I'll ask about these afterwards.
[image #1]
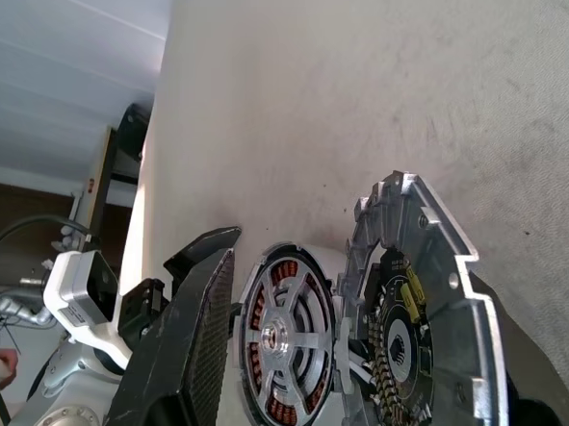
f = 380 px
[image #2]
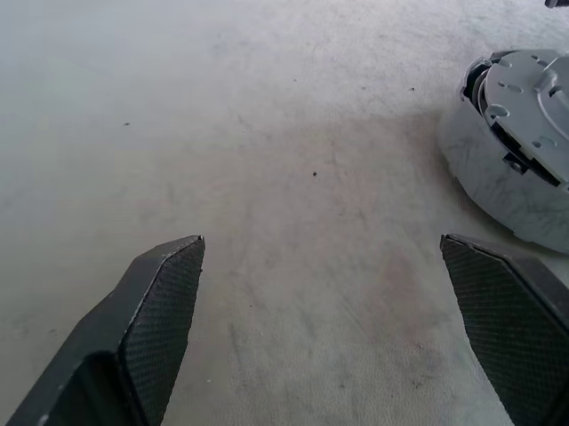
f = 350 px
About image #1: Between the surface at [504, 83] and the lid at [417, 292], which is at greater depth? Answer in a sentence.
In terms of distance to the camera, between the surface at [504, 83] and the lid at [417, 292] the larger belongs to the surface at [504, 83].
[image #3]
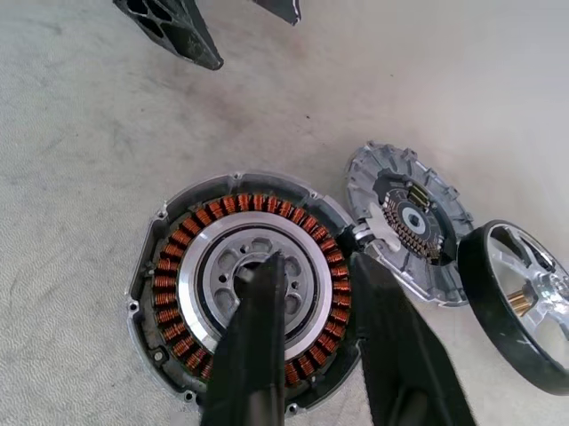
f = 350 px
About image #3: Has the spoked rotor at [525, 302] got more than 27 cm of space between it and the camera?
Nope.
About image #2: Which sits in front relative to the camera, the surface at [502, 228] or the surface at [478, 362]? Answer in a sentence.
Looking at the surface at [502, 228] and the surface at [478, 362], what sits nearer the lens is the surface at [478, 362].
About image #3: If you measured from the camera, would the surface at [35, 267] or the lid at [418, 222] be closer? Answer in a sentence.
Comparing how far the surface at [35, 267] and the lid at [418, 222] are from the camera, the nearer is the surface at [35, 267].
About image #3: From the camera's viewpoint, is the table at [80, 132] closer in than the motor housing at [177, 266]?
Nope.
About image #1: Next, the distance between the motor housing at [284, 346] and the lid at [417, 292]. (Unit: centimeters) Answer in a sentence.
The direct distance between the motor housing at [284, 346] and the lid at [417, 292] works out to 9.0 cm.
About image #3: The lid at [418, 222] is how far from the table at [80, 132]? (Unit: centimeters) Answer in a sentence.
Between the table at [80, 132] and the lid at [418, 222], the distance is 16.3 cm.
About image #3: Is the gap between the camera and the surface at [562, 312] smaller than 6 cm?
Nope.
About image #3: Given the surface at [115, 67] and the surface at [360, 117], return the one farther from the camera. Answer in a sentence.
Depth comparison of the surface at [115, 67] and the surface at [360, 117]: the farther is the surface at [360, 117].
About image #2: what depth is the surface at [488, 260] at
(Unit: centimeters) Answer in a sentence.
Along the camera's viewing axis, the surface at [488, 260] is 7.5 cm out.
